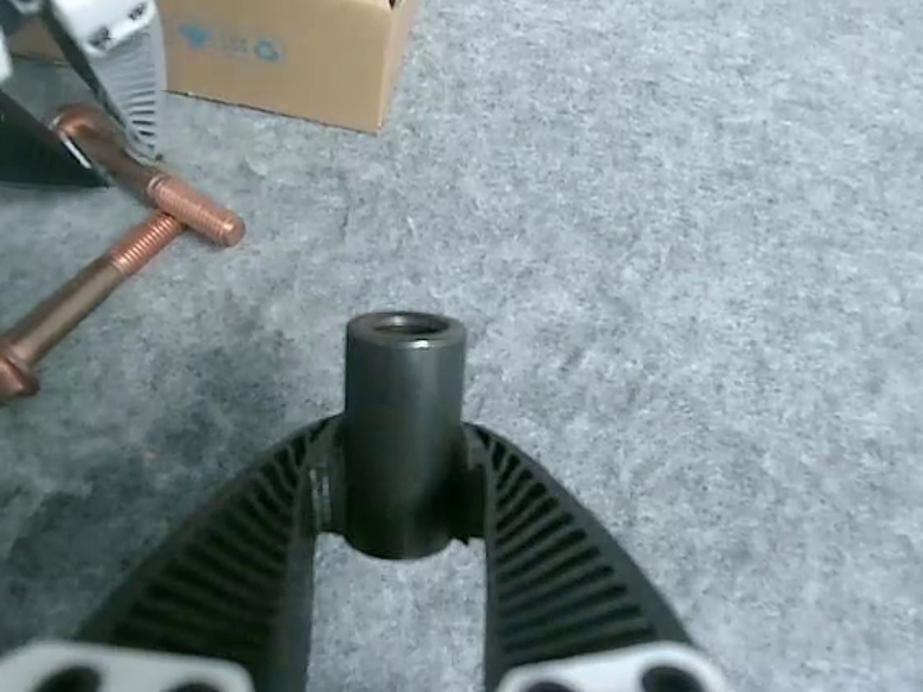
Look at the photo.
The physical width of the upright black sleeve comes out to 0.02 metres.
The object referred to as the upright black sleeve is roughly 0.04 metres long.
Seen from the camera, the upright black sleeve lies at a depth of 0.11 metres.
